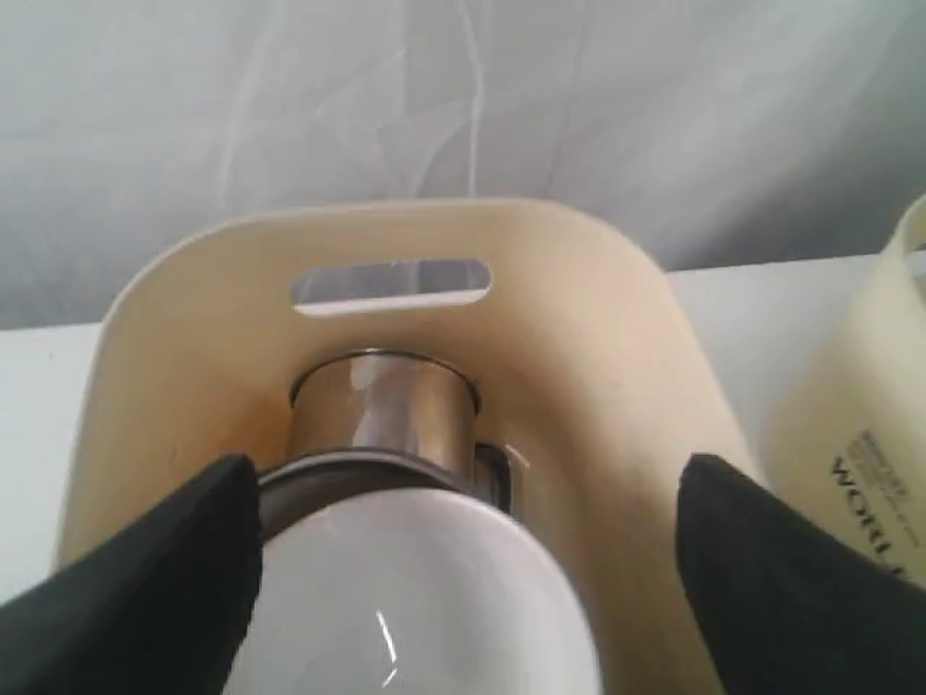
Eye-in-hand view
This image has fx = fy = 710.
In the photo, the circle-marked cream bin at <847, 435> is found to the right of the gripper.
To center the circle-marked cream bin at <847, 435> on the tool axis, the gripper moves 6.0 inches right and 2.9 inches down.
